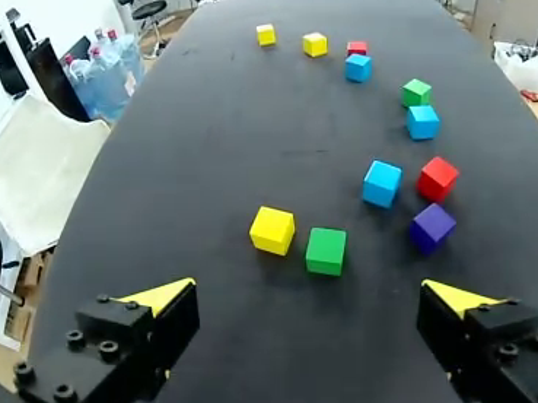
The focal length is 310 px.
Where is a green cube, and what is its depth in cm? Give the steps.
Position in the image: (327, 243)
Edges: (323, 273), (328, 229)
Size in pixels = √((328 - 323)² + (273 - 229)²) = 44 px
Actual size ≈ 3.7 cm
Depth = focal length × actual size / size in pixels = 310 × 3.7 / 44 = 26.1 cm
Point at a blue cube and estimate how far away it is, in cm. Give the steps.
Position in the image: (382, 180)
Edges: (374, 203), (388, 164)
Size in pixels = √((388 - 374)² + (203 - 164)²) = 41 px
Actual size ≈ 4.0 cm
Depth = focal length × actual size / size in pixels = 310 × 4.0 / 41 = 30.2 cm
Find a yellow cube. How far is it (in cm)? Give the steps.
Position in the image: (274, 225)
Edges: (252, 224), (292, 236)
Size in pixels = √((292 - 252)² + (236 - 224)²) = 42 px
Actual size ≈ 3.6 cm
Depth = focal length × actual size / size in pixels = 310 × 3.6 / 42 = 26.6 cm
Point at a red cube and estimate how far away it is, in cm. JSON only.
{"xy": [436, 177], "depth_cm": 28.6}
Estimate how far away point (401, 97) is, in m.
0.420
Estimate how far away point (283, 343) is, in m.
0.223
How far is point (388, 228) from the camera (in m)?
0.288
